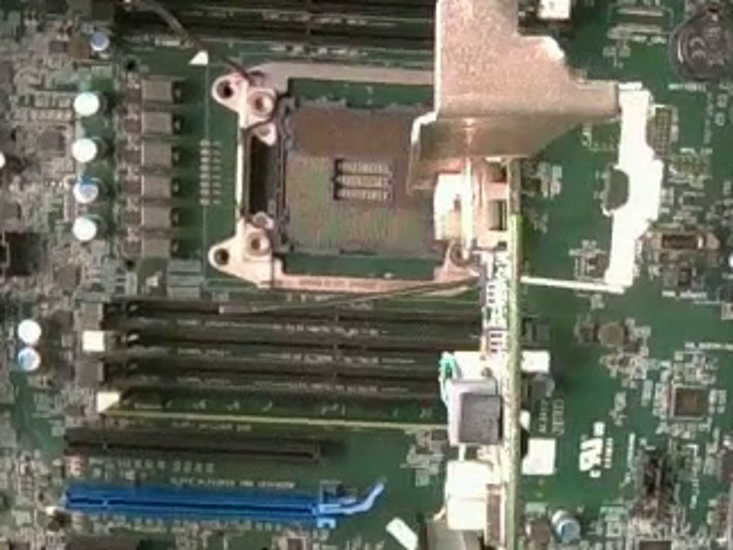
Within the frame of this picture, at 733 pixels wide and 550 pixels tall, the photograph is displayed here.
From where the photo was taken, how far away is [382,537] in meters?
0.322

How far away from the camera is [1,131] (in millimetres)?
316

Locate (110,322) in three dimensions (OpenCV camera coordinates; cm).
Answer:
(-8.6, 1.7, 30.8)

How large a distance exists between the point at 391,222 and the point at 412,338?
0.134 feet

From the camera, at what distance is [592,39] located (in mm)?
310

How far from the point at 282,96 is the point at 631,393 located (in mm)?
160

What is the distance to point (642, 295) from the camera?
31.5cm

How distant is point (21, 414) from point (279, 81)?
148 mm

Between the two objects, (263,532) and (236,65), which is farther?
(263,532)

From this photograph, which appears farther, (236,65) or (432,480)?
(432,480)

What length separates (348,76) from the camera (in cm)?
31.2

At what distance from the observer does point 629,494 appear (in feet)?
1.048

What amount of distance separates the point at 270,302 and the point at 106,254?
5.9 centimetres

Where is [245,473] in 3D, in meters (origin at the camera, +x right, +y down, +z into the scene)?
(-0.043, 0.072, 0.321)

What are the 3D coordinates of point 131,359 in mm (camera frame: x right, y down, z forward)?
(-80, 29, 312)

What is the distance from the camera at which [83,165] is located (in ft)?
1.035

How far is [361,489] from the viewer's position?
12.63 inches

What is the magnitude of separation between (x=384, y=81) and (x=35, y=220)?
12.9cm

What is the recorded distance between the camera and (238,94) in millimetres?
313

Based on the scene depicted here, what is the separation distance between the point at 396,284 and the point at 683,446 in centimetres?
12.1
